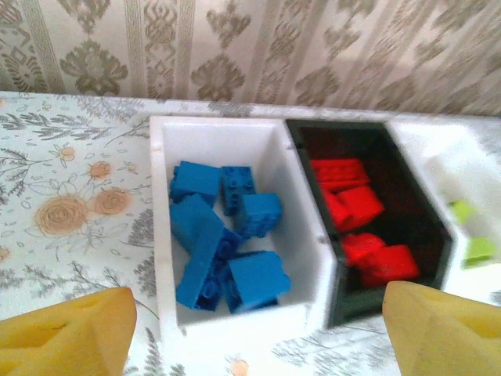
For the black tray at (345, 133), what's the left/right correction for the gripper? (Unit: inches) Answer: 3.6 right
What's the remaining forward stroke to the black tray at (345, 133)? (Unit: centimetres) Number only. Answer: 23.6
